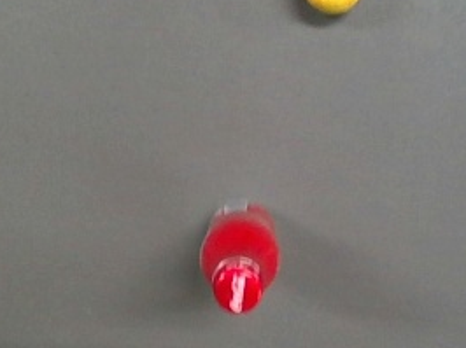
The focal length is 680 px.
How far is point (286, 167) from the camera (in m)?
0.542
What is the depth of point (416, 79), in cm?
52.6
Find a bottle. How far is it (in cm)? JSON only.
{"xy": [240, 254], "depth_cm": 40.6}
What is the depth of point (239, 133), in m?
0.536
